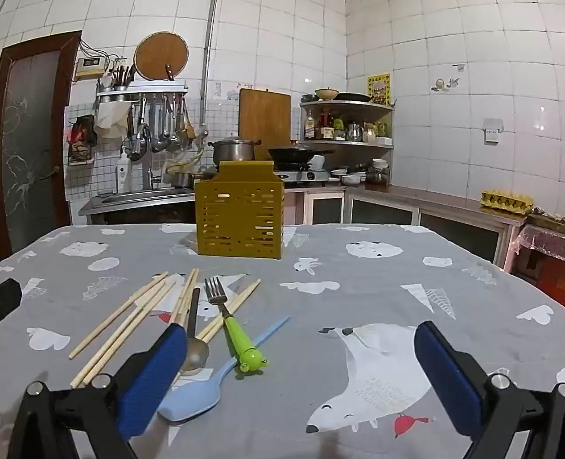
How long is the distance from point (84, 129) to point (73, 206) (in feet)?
1.572

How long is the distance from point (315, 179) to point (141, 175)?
3.602 ft

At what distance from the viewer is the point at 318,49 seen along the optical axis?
2048 mm

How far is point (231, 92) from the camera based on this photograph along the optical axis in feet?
5.775

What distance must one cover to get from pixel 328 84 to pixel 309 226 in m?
2.035

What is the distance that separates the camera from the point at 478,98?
1.326 m

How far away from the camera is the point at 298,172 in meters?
1.620

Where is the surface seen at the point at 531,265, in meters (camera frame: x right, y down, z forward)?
(1.460, 0.190, 1.108)

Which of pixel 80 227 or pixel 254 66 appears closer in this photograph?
pixel 80 227

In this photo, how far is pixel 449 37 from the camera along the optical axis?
1.357 metres

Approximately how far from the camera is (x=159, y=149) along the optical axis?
1.505 m

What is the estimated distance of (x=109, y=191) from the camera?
1.471 metres

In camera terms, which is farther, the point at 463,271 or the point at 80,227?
the point at 80,227

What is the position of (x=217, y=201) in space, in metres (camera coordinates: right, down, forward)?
(-0.110, -0.048, 0.458)

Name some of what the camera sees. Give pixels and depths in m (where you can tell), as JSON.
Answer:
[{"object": "light blue spoon", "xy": [209, 385], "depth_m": 0.184}, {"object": "yellow slotted utensil holder", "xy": [240, 213], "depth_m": 0.460}, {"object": "metal spoon", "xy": [193, 351]}, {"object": "green handle", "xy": [231, 320], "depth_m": 0.259}, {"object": "grey tablecloth", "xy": [387, 289], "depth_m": 0.350}, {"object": "low cabinet", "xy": [454, 213], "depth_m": 1.125}]

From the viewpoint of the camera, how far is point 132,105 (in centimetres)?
137.0

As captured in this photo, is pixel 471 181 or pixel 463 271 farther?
pixel 471 181

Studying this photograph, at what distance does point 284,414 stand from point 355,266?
0.298 meters
